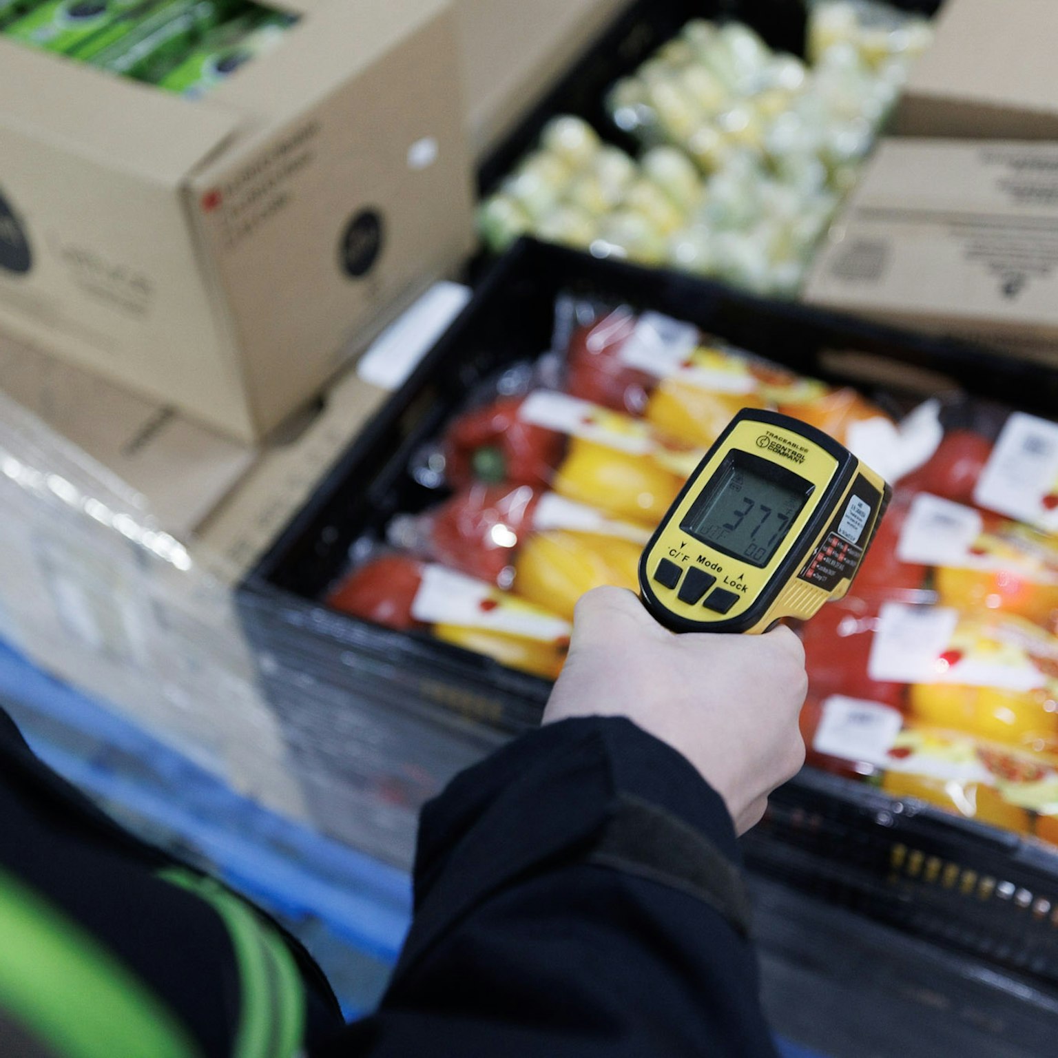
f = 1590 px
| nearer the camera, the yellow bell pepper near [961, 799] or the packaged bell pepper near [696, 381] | The yellow bell pepper. |
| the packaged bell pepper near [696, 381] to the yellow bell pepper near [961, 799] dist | 12in. |
